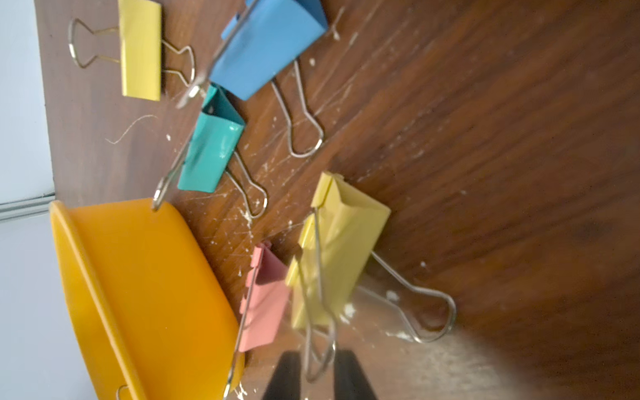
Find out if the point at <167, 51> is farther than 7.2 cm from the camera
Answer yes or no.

Yes.

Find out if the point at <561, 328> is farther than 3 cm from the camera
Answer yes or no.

Yes.

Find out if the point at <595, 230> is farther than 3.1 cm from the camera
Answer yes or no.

Yes.

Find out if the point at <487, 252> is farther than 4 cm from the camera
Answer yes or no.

Yes.

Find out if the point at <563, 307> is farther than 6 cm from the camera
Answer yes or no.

Yes.

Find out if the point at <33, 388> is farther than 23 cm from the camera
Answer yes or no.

Yes.

